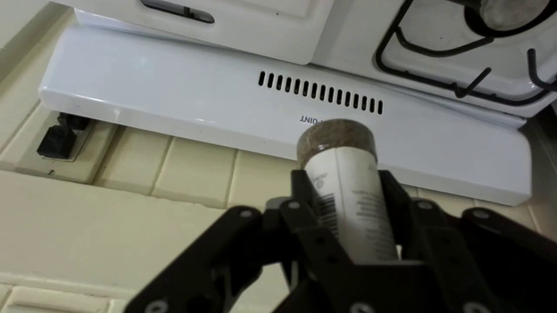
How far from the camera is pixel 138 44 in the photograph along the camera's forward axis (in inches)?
14.26

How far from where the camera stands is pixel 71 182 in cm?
33.4

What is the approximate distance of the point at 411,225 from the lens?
119 mm

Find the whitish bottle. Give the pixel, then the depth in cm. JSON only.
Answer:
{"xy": [354, 195], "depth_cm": 14.0}

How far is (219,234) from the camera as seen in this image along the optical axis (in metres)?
0.11

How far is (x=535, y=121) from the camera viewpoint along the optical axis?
0.52 m

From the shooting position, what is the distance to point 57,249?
295 millimetres

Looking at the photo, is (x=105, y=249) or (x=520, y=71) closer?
(x=105, y=249)

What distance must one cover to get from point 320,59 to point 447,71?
0.16 m

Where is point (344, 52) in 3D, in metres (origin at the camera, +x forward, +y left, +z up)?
(0.383, -0.076, 0.126)

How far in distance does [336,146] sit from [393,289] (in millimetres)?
84

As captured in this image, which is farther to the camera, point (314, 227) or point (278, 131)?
point (278, 131)

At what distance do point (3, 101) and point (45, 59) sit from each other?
8.6 centimetres

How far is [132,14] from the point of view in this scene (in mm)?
321

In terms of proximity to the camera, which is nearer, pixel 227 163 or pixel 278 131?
pixel 278 131

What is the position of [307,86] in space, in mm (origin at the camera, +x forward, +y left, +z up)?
(395, -33, 88)

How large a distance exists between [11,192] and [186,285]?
334mm

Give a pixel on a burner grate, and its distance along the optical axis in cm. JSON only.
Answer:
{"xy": [434, 54], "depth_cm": 35.8}

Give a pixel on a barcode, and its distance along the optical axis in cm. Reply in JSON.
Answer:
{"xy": [329, 213], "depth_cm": 14.0}

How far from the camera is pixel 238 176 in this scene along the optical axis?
1.327ft
